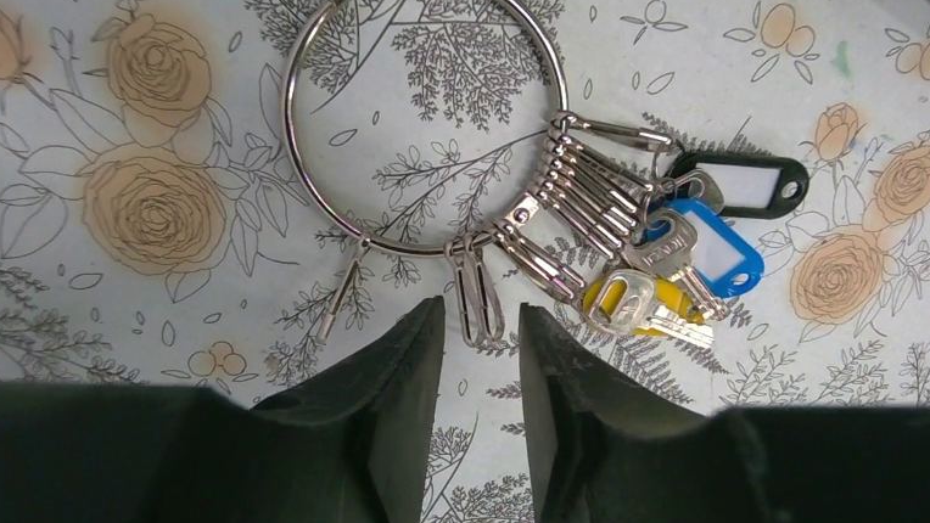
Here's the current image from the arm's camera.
Distance of the floral cloth seen at column 157, row 260 from the gripper fingertips (centimeters)?
9.9 centimeters.
